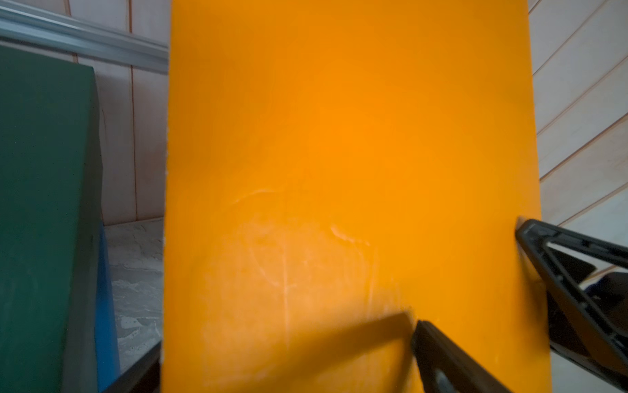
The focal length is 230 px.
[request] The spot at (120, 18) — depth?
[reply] Roughly 30.9 cm.
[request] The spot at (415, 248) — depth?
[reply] Roughly 10.1 cm.
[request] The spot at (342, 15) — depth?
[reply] Roughly 8.6 cm.
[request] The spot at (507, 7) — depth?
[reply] Roughly 16.8 cm.
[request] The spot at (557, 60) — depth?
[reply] Roughly 38.2 cm.
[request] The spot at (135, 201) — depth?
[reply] Roughly 50.3 cm.
